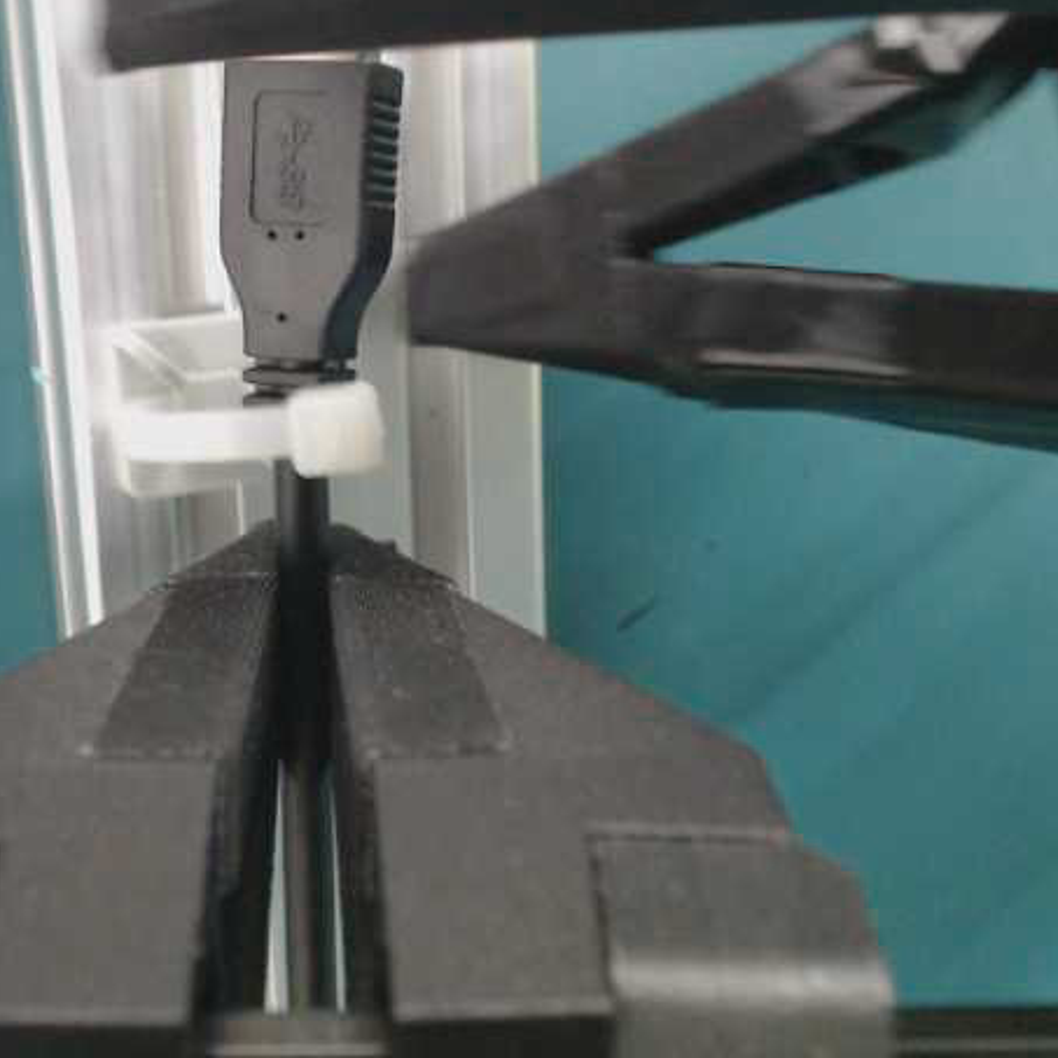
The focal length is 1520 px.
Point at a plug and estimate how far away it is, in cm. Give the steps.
Pixel: (314, 148)
Opposite edges: (219, 226), (394, 231)
Apparent span = sqrt((394 - 219)^2 + (231 - 226)^2) = 175 px
Real span: about 1.7 cm
Distance from the camera = focal length * real span / apparent span = 1520 * 1.7 / 175 = 14.8 cm
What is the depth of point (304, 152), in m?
0.142
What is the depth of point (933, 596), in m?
0.252
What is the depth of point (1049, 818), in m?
0.271
